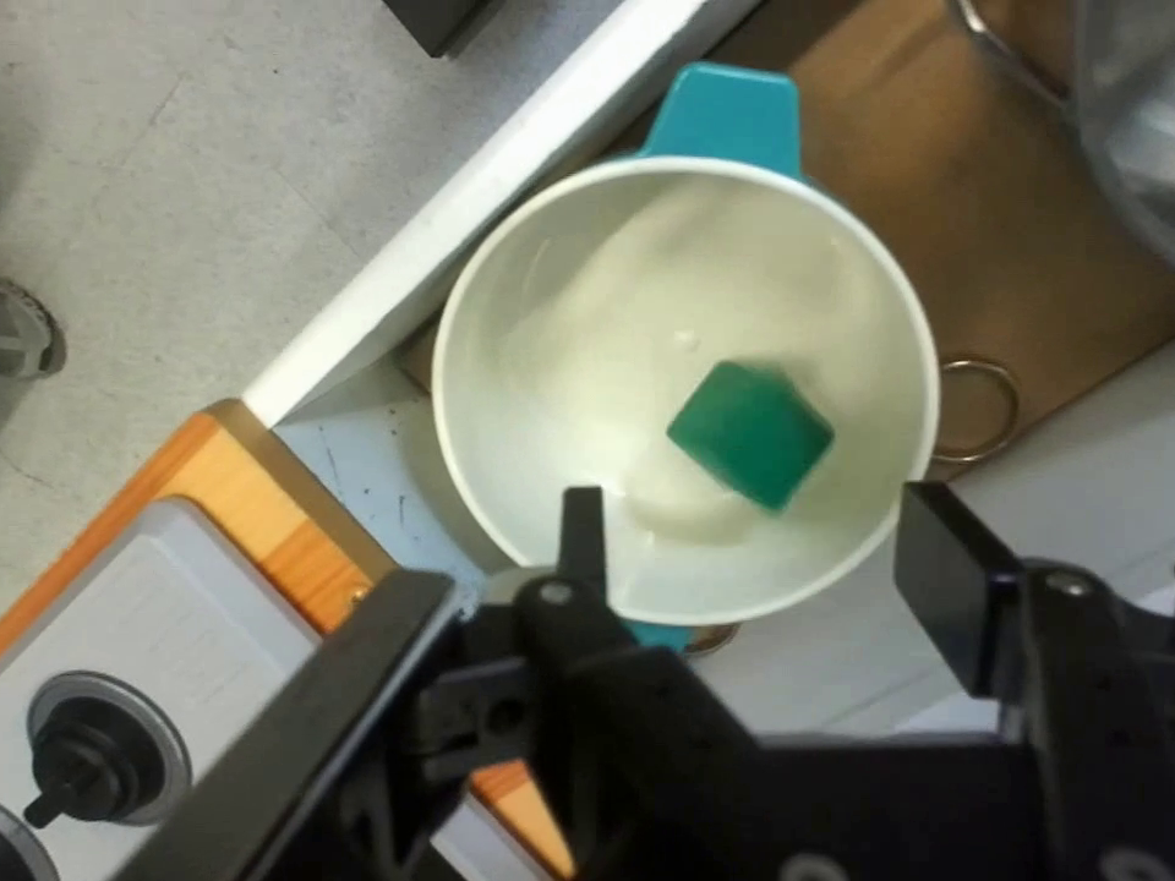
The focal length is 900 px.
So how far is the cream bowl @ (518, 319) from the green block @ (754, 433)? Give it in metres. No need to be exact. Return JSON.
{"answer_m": 0.08}

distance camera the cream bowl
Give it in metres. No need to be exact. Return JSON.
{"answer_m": 0.26}

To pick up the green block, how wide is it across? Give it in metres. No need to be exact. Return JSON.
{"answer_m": 0.04}

